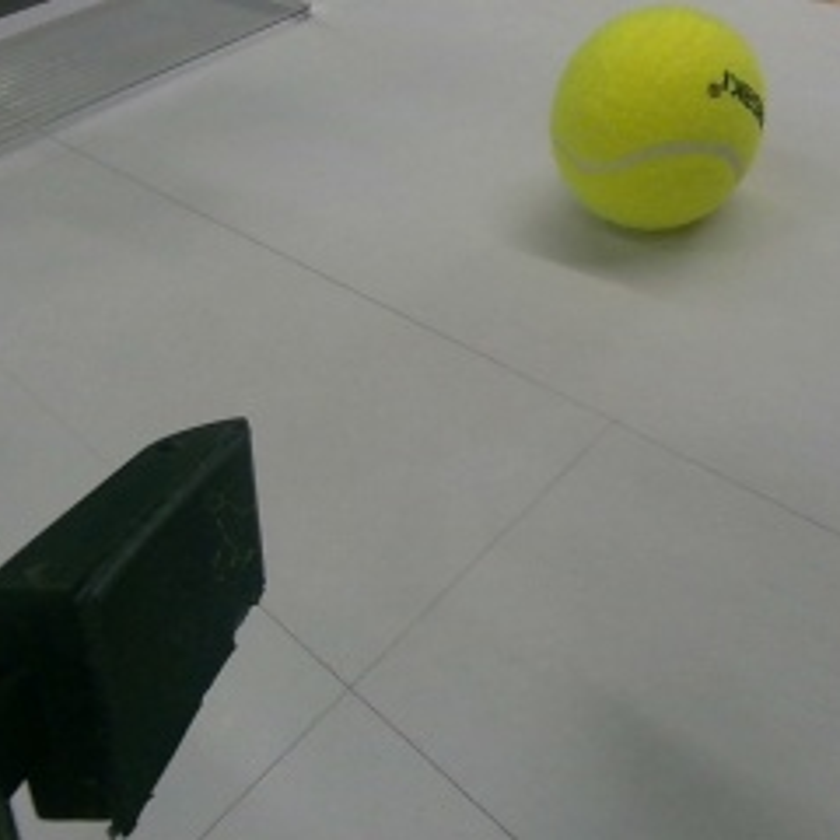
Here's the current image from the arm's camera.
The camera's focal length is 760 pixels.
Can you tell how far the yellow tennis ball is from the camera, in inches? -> 8.4 in.
